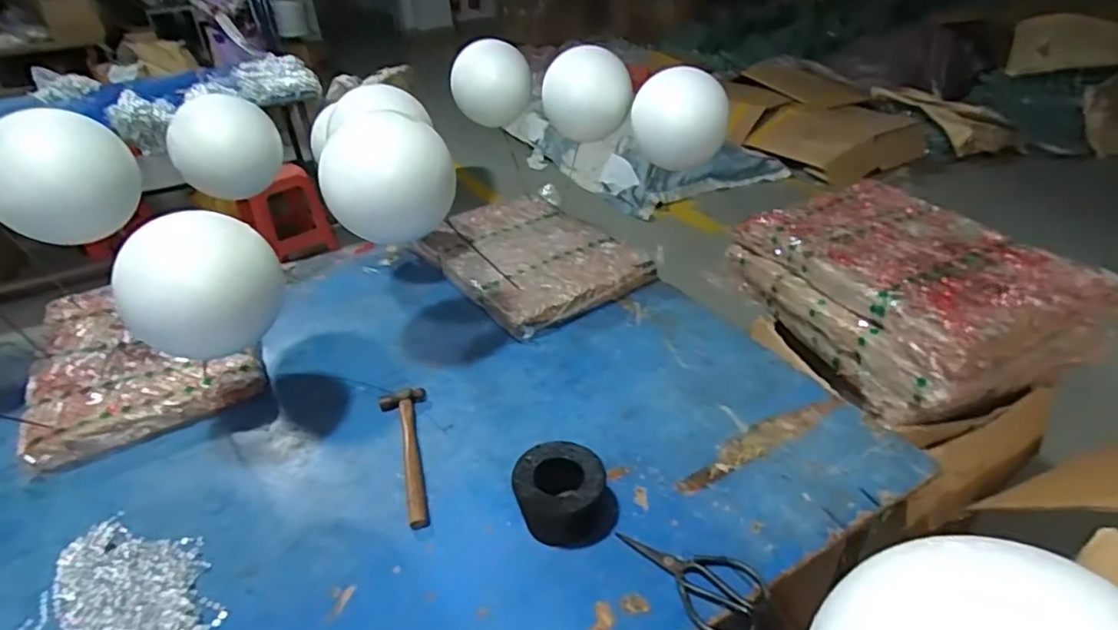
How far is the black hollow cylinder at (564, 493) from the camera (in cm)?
79.4
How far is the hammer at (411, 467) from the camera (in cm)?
91.9
